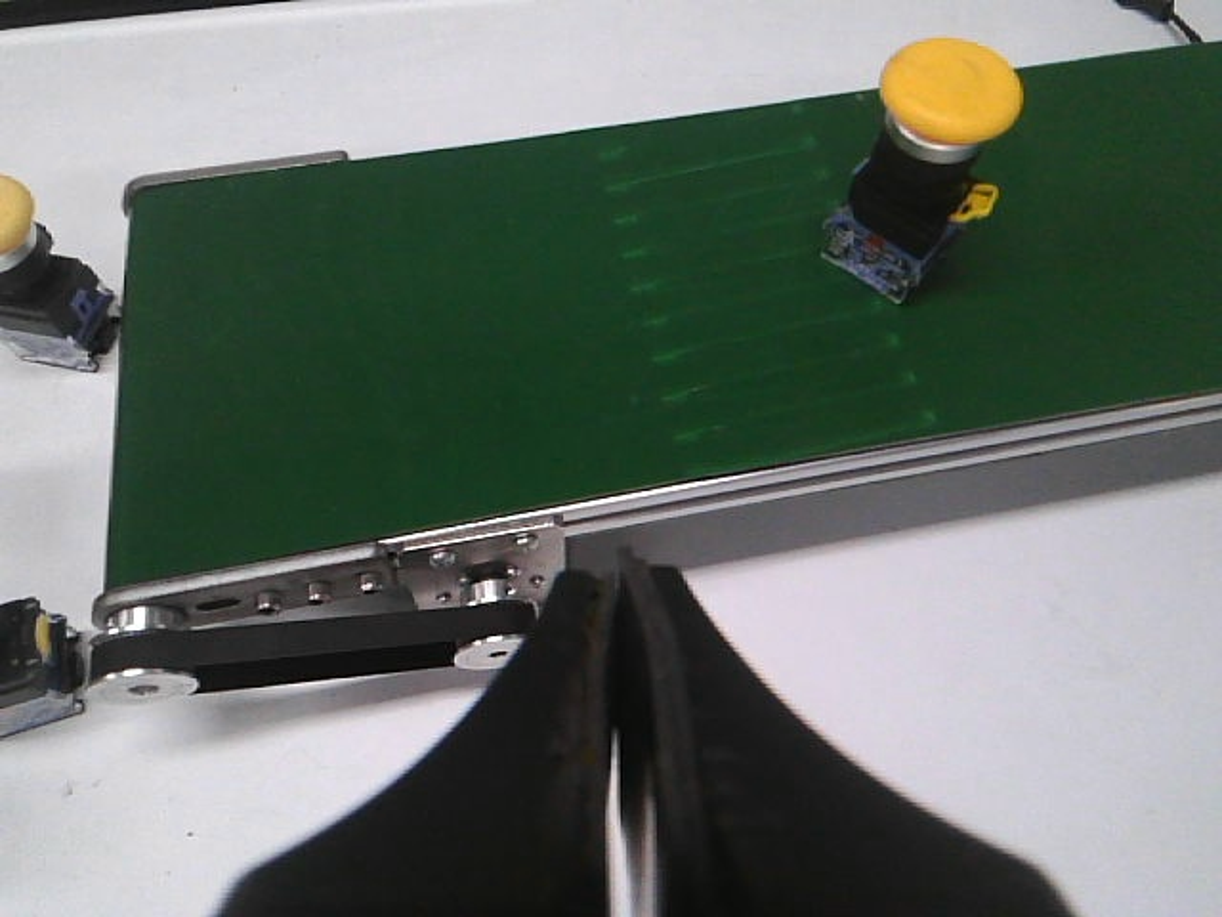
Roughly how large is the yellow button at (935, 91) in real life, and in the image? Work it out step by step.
True span ≈ 3.7 cm
Edge pixels: (883, 91), (1020, 91)
Span in pixels = 1020 - 883 = 137 px
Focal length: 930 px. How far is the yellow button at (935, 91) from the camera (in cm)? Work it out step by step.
Depth = focal length * true span / span in pixels = 930 * 3.7 / 137 = 25.1 cm
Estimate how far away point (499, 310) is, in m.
0.309
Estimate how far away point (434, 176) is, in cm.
33.7
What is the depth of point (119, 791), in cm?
29.9
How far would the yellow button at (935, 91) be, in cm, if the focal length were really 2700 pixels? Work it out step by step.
Depth = focal length * true span / span in pixels = 2700 * 3.7 / 137 = 72.9 cm
